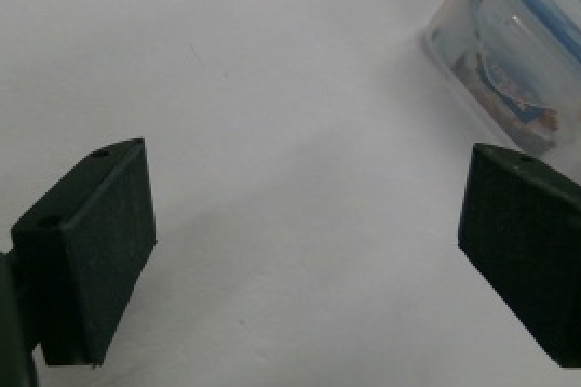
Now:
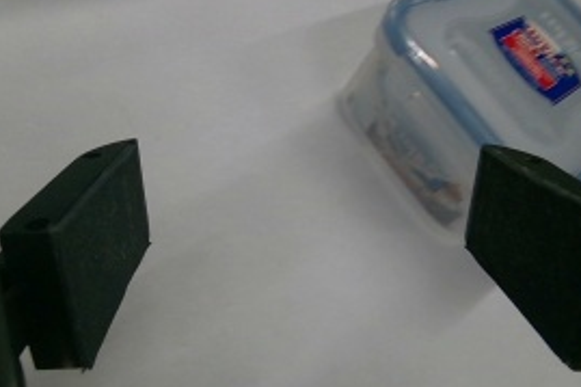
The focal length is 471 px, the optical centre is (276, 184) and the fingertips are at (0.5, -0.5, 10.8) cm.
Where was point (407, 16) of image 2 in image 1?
out of view
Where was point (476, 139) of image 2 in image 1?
out of view
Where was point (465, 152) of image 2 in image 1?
[568, 75]
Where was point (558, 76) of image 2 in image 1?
out of view
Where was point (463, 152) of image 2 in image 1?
[565, 75]
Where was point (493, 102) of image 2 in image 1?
out of view
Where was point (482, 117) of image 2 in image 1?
out of view
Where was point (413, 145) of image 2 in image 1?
[506, 75]
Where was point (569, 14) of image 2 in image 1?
out of view
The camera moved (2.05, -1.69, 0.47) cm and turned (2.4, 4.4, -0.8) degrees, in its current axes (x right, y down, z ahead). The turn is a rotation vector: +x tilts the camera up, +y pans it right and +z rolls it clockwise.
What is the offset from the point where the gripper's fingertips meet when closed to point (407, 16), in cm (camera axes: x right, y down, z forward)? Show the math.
In image 1: out of view, so can't triangulate
Estimated depth: about 16.1 cm
Right of the camera = (x - centre x) * depth / focal length = (407 - 276) * 16.1 / 471 = 4.5 cm
Down from the camera = (y - centre y) * depth / focal length = (16 - 184) * 16.1 / 471 = -5.7 cm
From the fingertips = (right, down, depth) - fingertips = (4.5, -5.7, 16.1) - (0.5, -0.5, 10.8) = (4.0, -5.2, 5.3) cm
Between the fingers? no
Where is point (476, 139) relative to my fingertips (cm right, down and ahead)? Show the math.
In image 1: out of view, so can't triangulate
Estimated depth: about 14.9 cm
Right of the camera = (x - centre x) * depth / focal length = (476 - 276) * 14.9 / 471 = 6.3 cm
Down from the camera = (y - centre y) * depth / focal length = (139 - 184) * 14.9 / 471 = -1.4 cm
From the fingertips = (right, down, depth) - fingertips = (6.3, -1.4, 14.9) - (0.5, -0.5, 10.8) = (5.8, -0.9, 4.1) cm
Between the fingers? no
